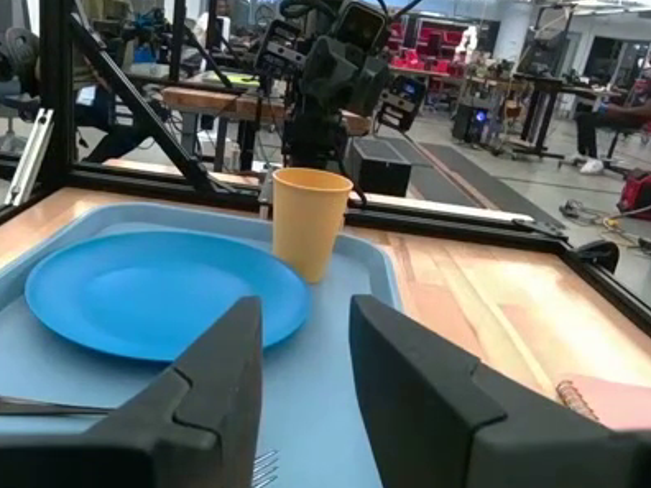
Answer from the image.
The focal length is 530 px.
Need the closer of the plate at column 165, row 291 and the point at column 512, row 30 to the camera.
plate at column 165, row 291
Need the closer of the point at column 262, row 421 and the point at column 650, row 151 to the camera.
point at column 262, row 421
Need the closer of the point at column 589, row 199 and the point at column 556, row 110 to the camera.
point at column 589, row 199
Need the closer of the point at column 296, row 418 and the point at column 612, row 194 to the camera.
point at column 296, row 418
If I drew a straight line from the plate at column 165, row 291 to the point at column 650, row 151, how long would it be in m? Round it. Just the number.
5.8
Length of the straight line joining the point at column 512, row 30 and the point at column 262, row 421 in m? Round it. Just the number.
5.9
